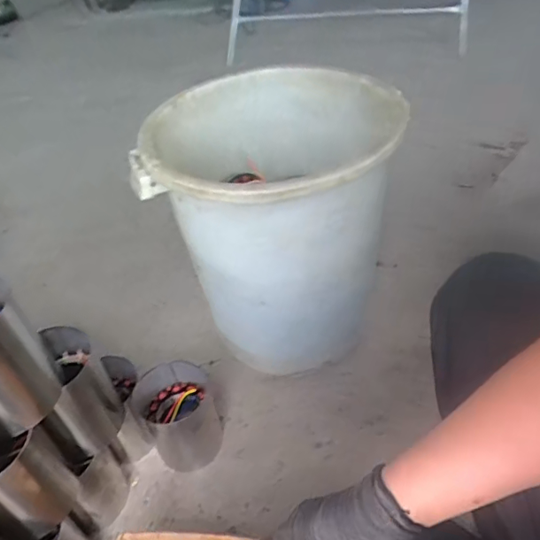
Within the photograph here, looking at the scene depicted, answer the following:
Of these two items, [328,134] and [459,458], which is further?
[328,134]

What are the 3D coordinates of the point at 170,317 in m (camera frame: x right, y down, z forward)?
(-0.233, 0.111, 1.176)

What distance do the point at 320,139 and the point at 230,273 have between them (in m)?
0.369

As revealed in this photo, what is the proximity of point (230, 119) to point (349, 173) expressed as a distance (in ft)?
1.517

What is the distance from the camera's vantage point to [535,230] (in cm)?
122.9

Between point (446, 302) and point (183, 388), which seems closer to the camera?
point (446, 302)

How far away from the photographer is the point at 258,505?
83.4 centimetres

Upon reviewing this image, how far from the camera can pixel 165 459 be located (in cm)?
88.1

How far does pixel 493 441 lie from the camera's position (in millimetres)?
377

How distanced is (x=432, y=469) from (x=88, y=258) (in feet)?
3.718

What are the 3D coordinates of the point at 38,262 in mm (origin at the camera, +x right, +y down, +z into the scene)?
(-595, -19, 1291)

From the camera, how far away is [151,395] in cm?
90.1

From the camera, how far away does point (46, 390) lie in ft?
2.123

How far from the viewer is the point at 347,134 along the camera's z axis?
945 mm

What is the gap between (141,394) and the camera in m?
0.900

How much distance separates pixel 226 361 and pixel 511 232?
767 millimetres

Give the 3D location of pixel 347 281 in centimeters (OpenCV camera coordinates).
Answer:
(13.5, 1.9, 87.3)

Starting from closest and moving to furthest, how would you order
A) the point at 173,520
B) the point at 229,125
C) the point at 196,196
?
the point at 196,196
the point at 173,520
the point at 229,125

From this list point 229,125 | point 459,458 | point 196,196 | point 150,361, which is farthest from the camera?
point 150,361

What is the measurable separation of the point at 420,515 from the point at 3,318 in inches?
18.61

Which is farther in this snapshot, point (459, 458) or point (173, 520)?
point (173, 520)

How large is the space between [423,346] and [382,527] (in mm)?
657

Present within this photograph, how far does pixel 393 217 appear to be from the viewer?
129.3 centimetres
